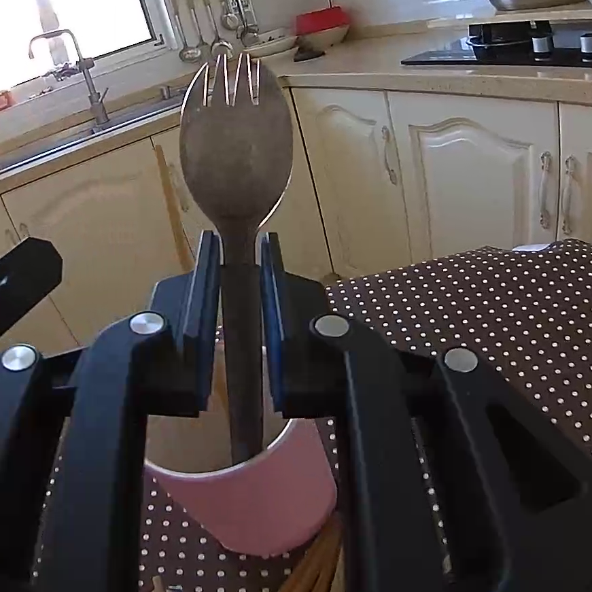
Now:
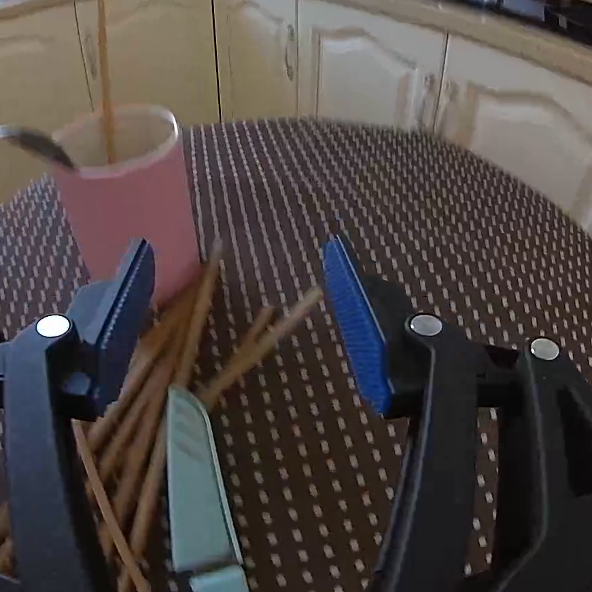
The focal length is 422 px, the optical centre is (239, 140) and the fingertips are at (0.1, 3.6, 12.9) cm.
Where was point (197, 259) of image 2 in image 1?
[335, 500]
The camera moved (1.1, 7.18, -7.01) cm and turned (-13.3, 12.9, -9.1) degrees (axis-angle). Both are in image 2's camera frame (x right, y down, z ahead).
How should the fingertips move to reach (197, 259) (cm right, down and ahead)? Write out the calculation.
Same point in image 1: (335, 500)
Lens distortion: too large to triangulate
Depth by eye ≈ 27.0 cm
Right of the camera ≈ -2.8 cm
Down from the camera ≈ 7.8 cm
Offset = (right, down, depth) - fingertips = (-2.8, 7.8, 27.0) - (0.1, 3.6, 12.9) = (-2.9, 4.2, 14.1) cm
Between the fingers? no
